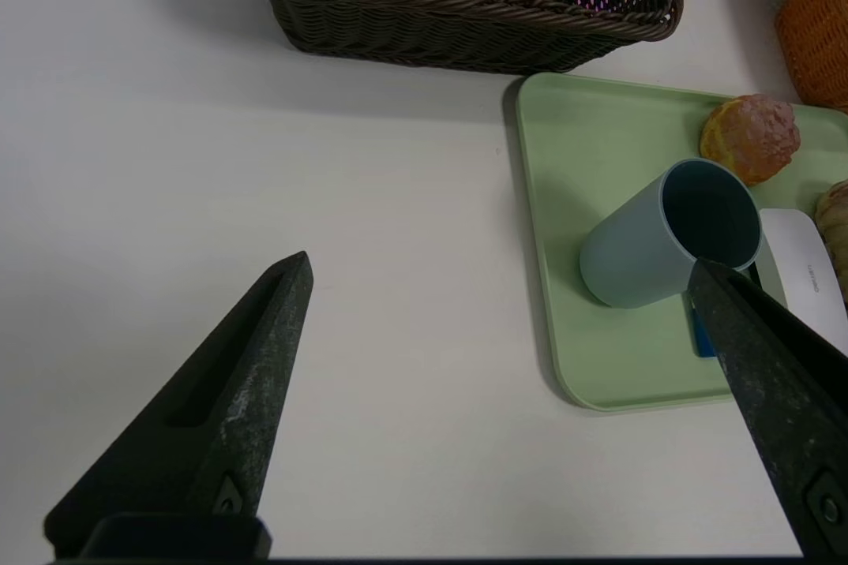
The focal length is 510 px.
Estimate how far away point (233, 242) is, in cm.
31.3
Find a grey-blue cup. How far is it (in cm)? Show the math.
Location: (686, 222)
Endpoints: (579, 265), (751, 200)
Size in the image = sqrt((751 - 579)**2 + (265 - 200)**2) = 184 px
Real size ~ 11.3 cm
Distance from the camera = focal length * real size / size in the image = 510 * 11.3 / 184 = 31.3 cm
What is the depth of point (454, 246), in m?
0.356
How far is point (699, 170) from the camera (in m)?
0.303
